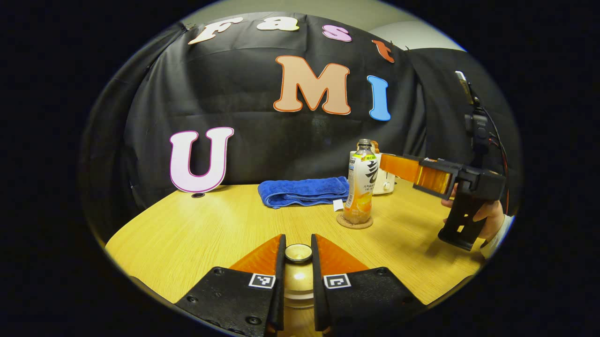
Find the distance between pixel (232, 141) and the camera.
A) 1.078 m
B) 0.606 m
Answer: B) 0.606 m
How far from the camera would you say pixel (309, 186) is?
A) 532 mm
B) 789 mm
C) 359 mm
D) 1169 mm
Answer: A) 532 mm
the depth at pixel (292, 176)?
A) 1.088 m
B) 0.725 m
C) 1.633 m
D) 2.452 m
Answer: B) 0.725 m
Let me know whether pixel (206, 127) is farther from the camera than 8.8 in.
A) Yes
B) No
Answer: A) Yes
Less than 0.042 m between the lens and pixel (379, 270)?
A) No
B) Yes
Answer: A) No
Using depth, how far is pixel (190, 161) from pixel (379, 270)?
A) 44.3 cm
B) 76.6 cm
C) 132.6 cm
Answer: B) 76.6 cm
